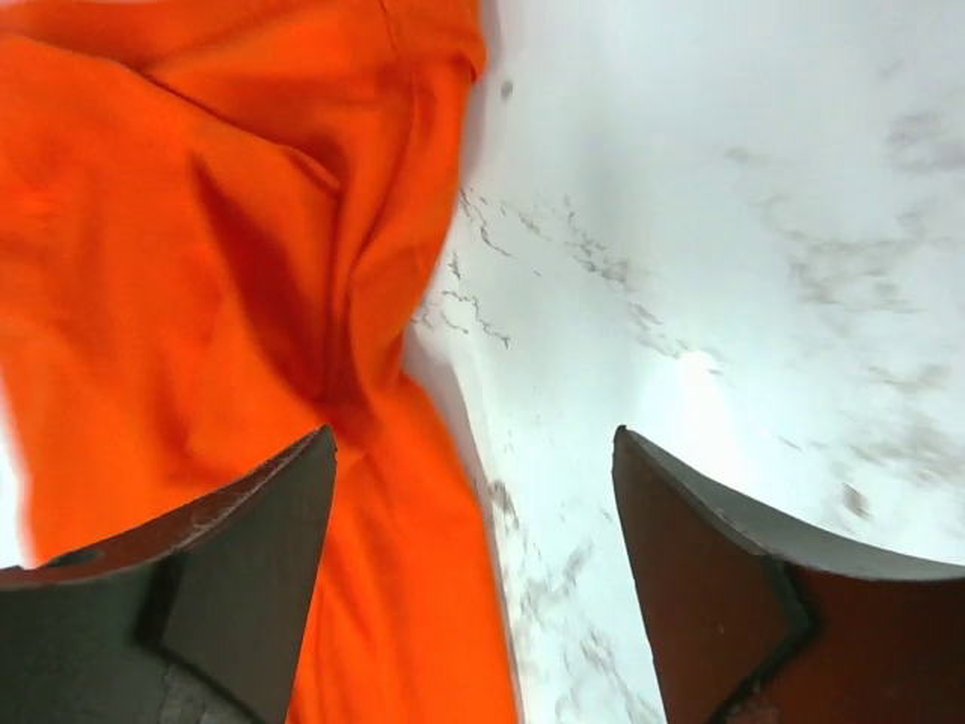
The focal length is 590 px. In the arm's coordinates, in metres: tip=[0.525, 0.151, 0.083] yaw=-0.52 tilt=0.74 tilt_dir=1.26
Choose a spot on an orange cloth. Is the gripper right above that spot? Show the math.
Orange cloth: at (229, 172)
Spot straight below the gripper: (512, 387)
Gap right in the image ≈ -0.092 m
Gap up in the image ≈ 0.079 m
Image right, in the arm's axes = (cos(yaw), sin(yaw)) = (cos(-0.52), sin(-0.52)) = (0.868, -0.497)
Image up, in the arm's axes = (-sin(yaw), cos(yaw)) = (0.497, 0.868)
Move = gap right × image right + gap up × image up = -0.092 × (0.868, -0.497) + 0.079 × (0.497, 0.868) = (-0.041, 0.114) m
Goal = tip + move = (0.525, 0.151) + (-0.041, 0.114) = (0.484, 0.265) m
Length of the move = √((-0.041)² + 0.114²) = 0.121 m
Lined up (within 0.02 m)? 0.121 ≥ 0.02, so no
